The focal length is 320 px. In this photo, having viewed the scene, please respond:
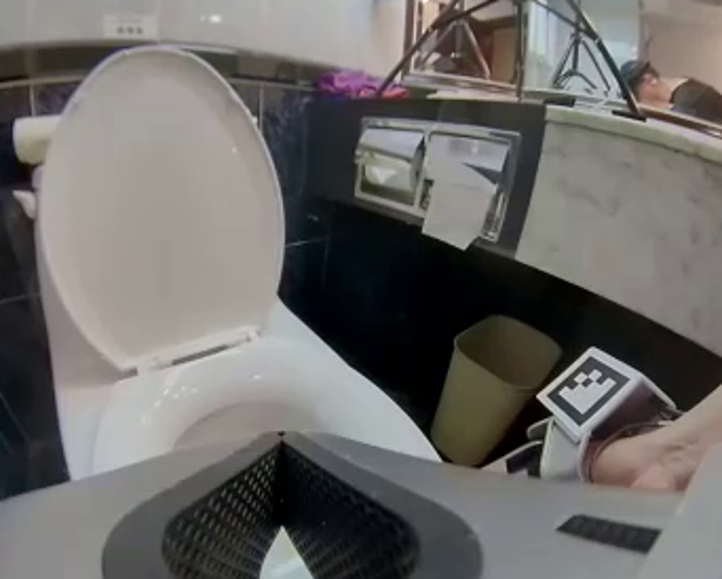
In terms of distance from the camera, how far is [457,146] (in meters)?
0.50

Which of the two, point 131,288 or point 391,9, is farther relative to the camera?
point 391,9

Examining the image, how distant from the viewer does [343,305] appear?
3.652 feet

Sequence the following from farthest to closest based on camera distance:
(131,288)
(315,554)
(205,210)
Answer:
1. (205,210)
2. (131,288)
3. (315,554)

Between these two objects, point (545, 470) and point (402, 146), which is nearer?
point (545, 470)

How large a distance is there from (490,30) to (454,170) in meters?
0.71

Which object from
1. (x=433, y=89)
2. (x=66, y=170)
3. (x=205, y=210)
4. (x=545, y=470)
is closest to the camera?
(x=545, y=470)

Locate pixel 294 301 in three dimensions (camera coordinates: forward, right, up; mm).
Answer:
(942, -197, -36)

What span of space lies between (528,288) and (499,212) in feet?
1.33

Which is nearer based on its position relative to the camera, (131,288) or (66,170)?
(66,170)

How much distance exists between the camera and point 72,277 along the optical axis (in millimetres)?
293

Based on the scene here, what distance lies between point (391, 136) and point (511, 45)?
64.2 centimetres

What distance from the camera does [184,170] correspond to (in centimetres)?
38.0

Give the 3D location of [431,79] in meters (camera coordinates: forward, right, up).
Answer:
(0.878, 0.242, 0.624)

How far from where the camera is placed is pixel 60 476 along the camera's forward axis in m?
0.49

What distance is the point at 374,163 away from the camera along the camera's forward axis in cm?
61.3

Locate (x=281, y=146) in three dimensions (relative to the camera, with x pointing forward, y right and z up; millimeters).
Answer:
(702, -177, 342)

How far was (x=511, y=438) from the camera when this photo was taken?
2.628 feet

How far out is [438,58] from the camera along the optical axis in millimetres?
887

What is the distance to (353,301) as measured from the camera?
1.14 meters

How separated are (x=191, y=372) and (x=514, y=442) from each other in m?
0.81

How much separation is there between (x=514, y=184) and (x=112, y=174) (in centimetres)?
56.0

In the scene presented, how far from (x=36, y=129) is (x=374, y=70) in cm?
82.7
